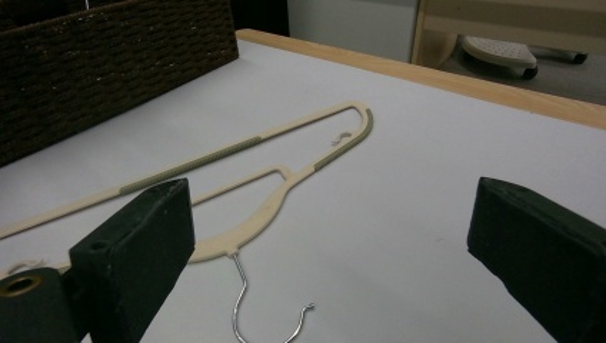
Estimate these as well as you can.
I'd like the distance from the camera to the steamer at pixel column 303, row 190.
I don't see any steamer in this image.
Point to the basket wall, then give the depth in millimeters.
column 107, row 65, 382mm
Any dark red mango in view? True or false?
false
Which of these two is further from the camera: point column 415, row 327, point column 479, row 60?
Point column 479, row 60 lies farther out.
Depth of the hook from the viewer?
I'd estimate 206mm.
